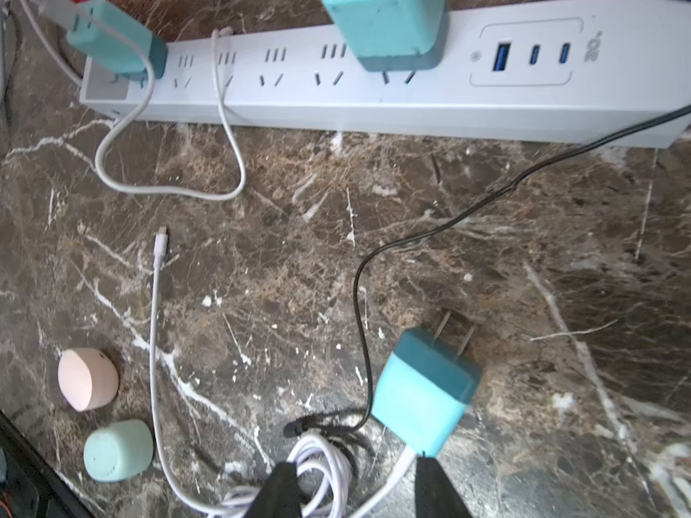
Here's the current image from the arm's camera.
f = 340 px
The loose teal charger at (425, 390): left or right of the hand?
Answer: right
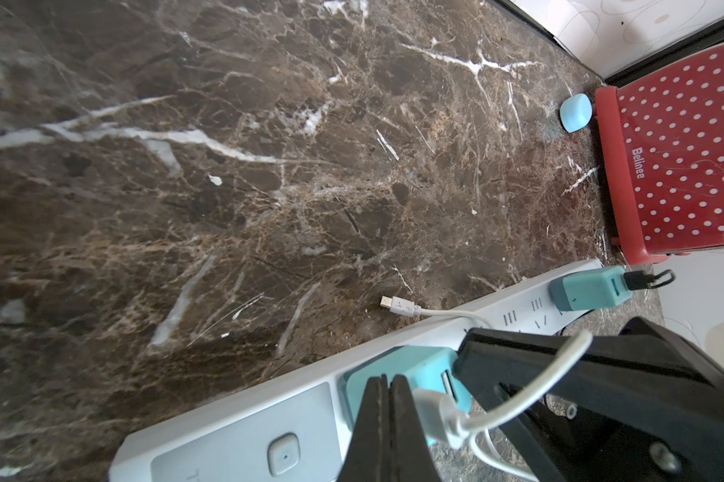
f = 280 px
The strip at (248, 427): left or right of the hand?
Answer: left
